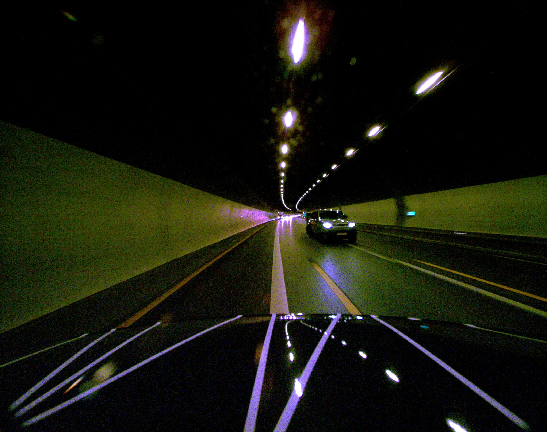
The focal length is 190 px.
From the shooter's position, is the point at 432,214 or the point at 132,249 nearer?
the point at 132,249

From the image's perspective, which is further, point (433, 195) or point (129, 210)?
point (433, 195)

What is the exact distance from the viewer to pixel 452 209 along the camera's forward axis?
14.0 meters

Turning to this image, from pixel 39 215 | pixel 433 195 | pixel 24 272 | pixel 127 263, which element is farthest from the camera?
pixel 433 195

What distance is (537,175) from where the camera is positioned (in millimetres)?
9209

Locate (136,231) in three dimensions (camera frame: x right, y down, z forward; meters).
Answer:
(-4.06, 0.38, 5.65)

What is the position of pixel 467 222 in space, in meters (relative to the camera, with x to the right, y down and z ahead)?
(12.82, 0.27, 12.75)

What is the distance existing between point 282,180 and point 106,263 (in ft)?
91.3

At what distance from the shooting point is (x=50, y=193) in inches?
136

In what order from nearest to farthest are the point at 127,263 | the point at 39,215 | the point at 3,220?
the point at 3,220 → the point at 39,215 → the point at 127,263

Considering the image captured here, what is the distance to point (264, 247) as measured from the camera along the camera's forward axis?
1057 cm

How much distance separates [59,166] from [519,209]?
18.1m

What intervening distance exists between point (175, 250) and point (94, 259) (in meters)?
3.22

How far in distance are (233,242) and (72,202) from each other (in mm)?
9179

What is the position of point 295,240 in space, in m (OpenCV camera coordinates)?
(1.32, 1.43, 12.06)

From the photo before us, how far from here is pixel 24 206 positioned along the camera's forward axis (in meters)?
3.13

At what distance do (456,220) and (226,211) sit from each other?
55.2 ft

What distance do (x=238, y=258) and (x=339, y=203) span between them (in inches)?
1375

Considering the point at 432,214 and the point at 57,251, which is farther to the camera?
the point at 432,214

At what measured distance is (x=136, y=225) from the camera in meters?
5.66

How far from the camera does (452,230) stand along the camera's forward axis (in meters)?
13.1

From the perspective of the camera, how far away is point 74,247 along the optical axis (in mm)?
3897

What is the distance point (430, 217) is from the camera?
15881 millimetres
